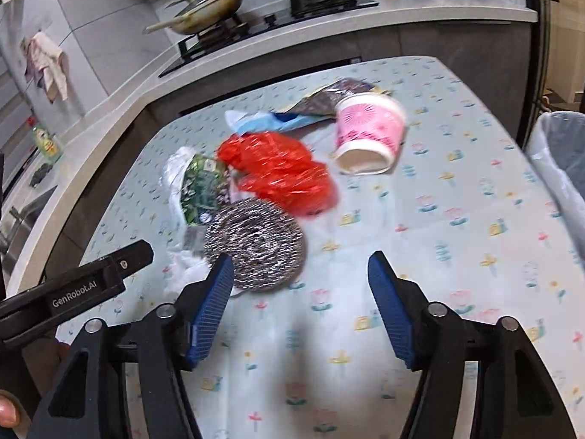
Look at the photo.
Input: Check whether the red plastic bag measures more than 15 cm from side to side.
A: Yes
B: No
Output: B
